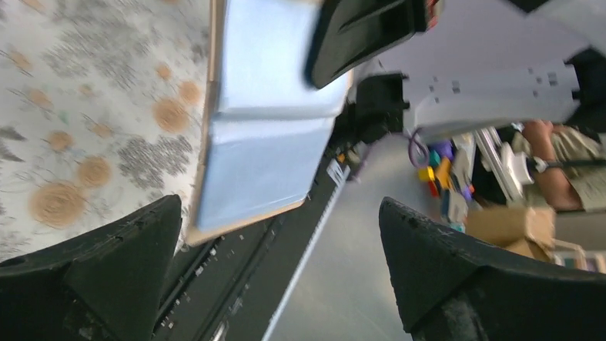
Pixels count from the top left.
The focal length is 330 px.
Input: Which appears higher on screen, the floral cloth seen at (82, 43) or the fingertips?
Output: The floral cloth seen at (82, 43) is higher in the image.
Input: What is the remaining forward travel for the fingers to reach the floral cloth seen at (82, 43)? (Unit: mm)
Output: 221 millimetres.
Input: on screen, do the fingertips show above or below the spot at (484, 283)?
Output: In the photo, the fingertips are above the spot at (484, 283).
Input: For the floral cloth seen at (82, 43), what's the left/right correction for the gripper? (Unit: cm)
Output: Maybe 19.9 centimetres left.
